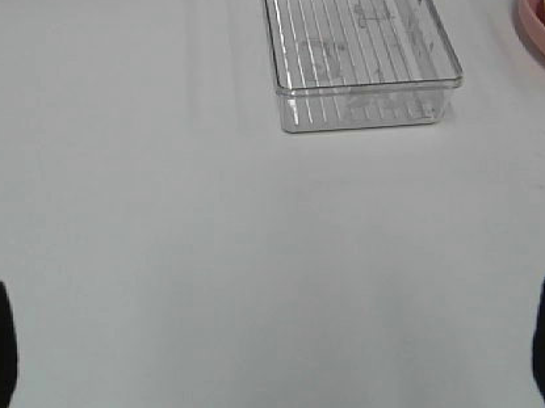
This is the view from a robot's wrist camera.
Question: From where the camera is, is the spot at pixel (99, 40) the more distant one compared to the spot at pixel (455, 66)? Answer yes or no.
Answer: yes

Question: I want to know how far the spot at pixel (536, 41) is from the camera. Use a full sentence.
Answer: The distance from the camera to the spot at pixel (536, 41) is 52.9 cm.

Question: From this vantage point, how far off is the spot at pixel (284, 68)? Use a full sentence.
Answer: As far as I can tell, the spot at pixel (284, 68) is 52.2 cm from the camera.

